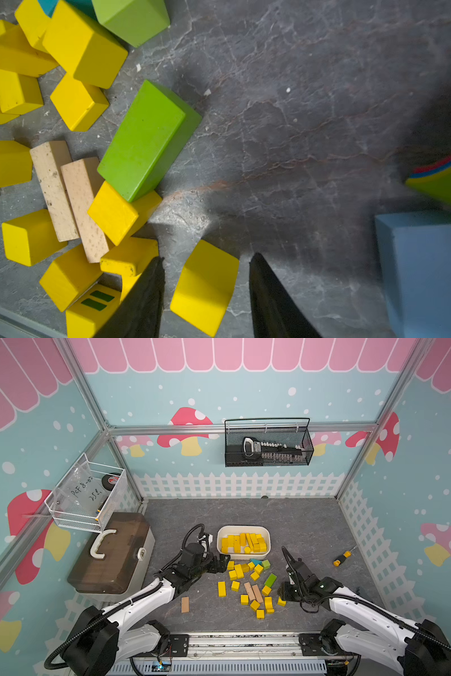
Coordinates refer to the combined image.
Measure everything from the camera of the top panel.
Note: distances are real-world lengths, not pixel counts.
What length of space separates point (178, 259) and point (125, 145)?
0.09m

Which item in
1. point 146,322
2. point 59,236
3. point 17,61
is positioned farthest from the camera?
point 59,236

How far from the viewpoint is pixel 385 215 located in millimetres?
110

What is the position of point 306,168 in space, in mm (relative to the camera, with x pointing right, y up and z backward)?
(46, 1, -116)

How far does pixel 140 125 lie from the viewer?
98 millimetres

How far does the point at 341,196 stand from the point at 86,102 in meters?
0.17

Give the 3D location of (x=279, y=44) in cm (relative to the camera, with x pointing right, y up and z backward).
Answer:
(2.9, 6.5, -10.7)

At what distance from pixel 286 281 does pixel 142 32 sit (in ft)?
0.57

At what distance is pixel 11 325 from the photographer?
202mm

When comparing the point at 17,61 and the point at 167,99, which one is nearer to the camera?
the point at 167,99

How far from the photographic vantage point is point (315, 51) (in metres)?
0.10

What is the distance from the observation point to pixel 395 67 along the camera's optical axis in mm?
101

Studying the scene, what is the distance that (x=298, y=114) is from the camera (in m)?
0.11

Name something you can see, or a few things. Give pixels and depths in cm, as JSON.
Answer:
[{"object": "tabletop", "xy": [319, 117], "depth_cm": 11.0}]

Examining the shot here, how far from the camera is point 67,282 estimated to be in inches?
5.01

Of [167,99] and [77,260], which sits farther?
[77,260]

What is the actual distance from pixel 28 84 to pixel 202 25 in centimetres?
14.7

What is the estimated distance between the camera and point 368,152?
10.9 cm
